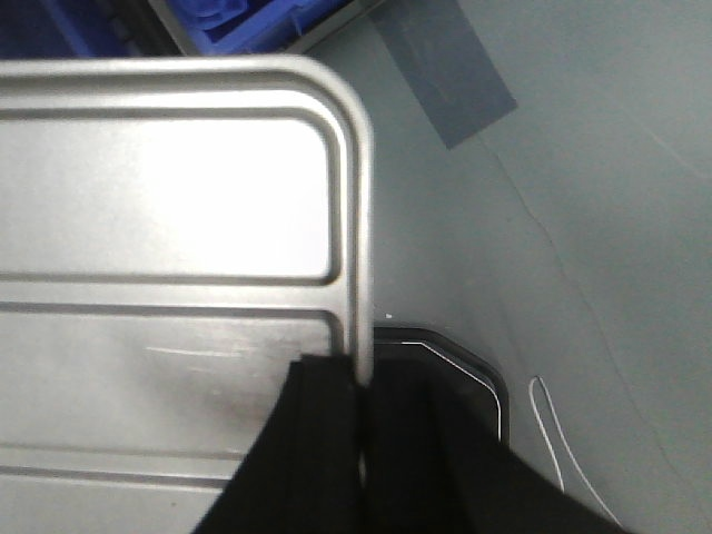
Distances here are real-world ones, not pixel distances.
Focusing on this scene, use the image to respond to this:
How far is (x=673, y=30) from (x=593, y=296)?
1.676ft

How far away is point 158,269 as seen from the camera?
0.381 ft

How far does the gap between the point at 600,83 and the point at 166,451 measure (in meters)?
0.99

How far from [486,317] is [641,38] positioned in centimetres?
57.2

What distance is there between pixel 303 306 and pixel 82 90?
0.200 ft

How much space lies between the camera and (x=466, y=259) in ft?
3.16

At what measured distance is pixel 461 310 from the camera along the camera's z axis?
1002 millimetres

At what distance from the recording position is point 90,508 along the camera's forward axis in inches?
5.18

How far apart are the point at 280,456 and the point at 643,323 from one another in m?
1.00

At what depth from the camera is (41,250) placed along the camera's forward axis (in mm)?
119

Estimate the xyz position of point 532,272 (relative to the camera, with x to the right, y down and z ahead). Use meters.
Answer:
(0.297, 0.040, 0.927)

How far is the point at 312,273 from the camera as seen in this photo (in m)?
0.11

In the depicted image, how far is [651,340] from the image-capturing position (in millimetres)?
947

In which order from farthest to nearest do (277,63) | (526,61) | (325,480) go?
1. (526,61)
2. (277,63)
3. (325,480)

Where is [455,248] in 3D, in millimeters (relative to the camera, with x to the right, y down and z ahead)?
(177, 0, 972)

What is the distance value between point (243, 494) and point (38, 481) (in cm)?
9.0

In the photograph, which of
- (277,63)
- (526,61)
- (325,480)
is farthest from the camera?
(526,61)

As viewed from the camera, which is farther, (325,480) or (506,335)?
(506,335)

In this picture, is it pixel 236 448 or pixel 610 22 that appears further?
pixel 610 22

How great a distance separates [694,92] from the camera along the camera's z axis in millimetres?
1000

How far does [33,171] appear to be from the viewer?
11.5 centimetres

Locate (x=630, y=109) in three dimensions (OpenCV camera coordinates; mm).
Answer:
(471, -238, 951)

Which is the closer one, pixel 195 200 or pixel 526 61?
pixel 195 200
